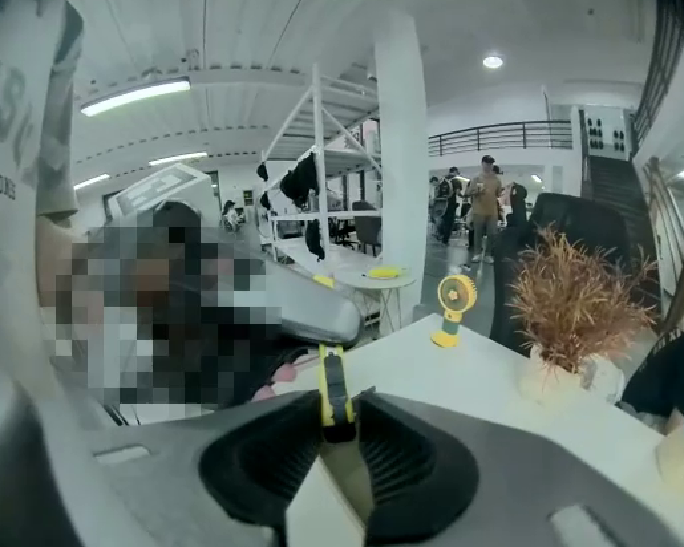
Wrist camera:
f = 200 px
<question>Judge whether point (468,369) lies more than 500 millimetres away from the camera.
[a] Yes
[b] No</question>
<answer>[b]</answer>
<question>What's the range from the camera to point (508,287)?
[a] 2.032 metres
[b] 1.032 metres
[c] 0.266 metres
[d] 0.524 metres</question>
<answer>[d]</answer>
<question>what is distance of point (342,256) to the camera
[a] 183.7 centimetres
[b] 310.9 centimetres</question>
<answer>[a]</answer>
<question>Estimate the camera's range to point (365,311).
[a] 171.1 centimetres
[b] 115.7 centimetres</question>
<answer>[a]</answer>
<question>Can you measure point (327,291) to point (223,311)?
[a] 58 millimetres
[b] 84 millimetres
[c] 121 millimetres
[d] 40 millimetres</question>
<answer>[a]</answer>
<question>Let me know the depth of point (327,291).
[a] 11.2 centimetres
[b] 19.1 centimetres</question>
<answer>[a]</answer>
